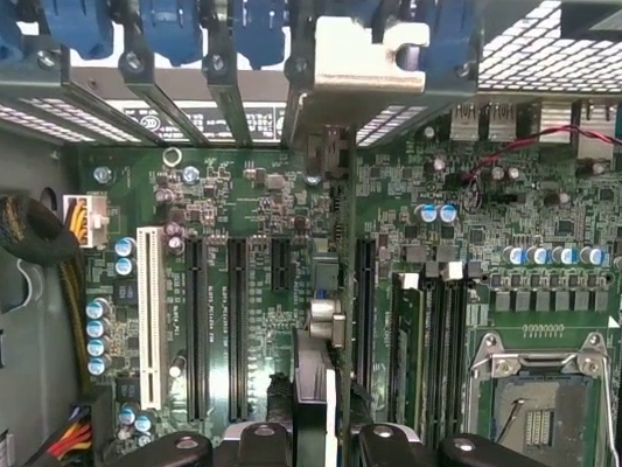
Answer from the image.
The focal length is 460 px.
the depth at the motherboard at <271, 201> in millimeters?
224
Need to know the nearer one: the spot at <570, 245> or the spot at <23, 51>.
spot at <23, 51>
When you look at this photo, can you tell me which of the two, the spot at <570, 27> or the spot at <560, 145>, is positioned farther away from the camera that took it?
spot at <560, 145>
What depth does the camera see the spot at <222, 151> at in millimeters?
221
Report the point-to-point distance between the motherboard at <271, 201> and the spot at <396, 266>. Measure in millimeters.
70
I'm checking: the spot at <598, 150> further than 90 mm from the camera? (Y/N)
Y
